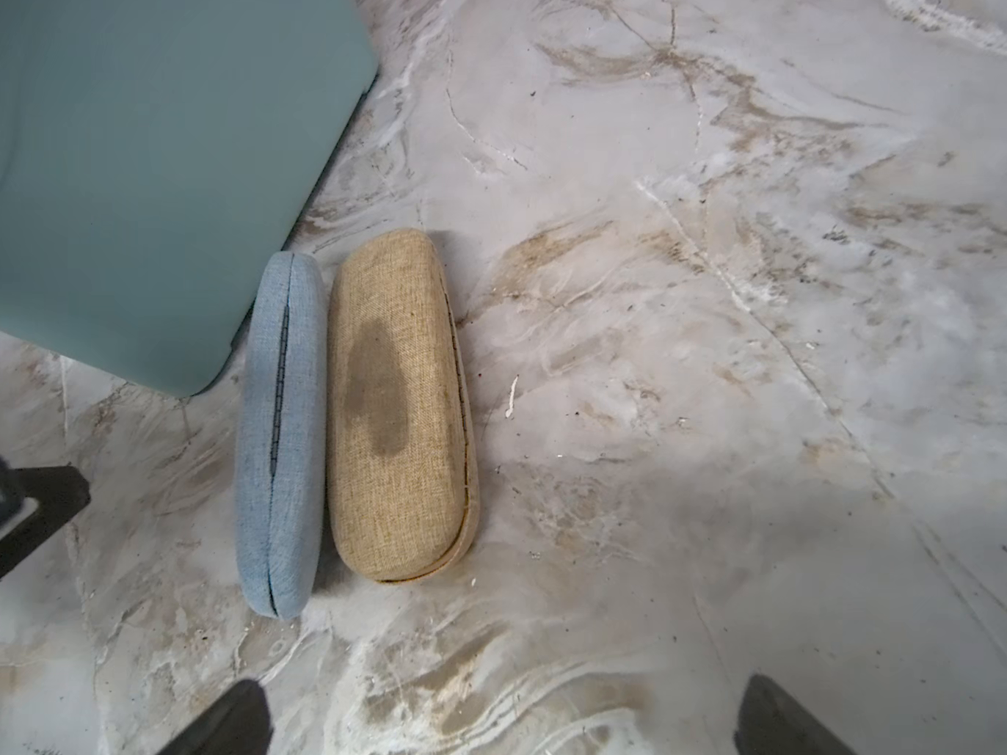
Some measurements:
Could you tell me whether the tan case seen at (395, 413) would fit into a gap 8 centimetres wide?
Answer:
Yes
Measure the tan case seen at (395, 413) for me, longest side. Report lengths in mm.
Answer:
154 millimetres
